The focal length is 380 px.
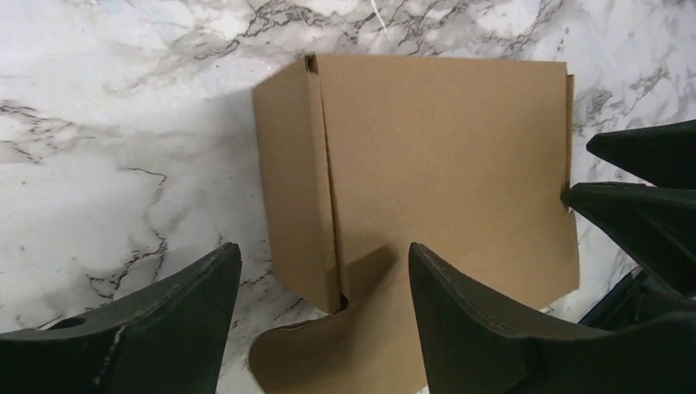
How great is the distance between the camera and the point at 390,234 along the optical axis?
0.154 m

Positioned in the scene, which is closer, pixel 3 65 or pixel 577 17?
pixel 3 65

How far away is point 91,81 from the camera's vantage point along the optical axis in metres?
0.139

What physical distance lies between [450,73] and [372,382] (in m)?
0.134

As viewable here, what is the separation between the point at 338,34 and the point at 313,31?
0.014 meters

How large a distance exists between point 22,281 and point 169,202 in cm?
5.6

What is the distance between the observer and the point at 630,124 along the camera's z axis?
404 millimetres

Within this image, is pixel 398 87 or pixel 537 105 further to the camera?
pixel 537 105

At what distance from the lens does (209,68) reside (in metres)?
0.161

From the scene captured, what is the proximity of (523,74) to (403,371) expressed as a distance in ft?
0.514

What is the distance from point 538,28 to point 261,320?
0.287m

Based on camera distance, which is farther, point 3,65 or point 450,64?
point 450,64

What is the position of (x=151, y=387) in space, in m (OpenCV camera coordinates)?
(-0.039, 0.038, 0.075)

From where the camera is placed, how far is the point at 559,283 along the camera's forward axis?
23.6 cm

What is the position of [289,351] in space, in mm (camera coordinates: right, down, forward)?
(-22, 57, 141)

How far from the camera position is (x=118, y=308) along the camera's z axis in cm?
8.3

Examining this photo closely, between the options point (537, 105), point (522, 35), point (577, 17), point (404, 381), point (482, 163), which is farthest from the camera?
point (577, 17)

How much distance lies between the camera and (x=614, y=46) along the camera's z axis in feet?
1.201

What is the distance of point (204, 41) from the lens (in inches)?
6.28

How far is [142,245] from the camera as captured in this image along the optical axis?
153 mm

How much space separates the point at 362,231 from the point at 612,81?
356 mm

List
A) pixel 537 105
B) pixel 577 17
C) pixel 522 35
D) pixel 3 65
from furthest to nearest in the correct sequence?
1. pixel 577 17
2. pixel 522 35
3. pixel 537 105
4. pixel 3 65

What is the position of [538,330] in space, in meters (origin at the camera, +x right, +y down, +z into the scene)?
(0.033, 0.023, 0.066)
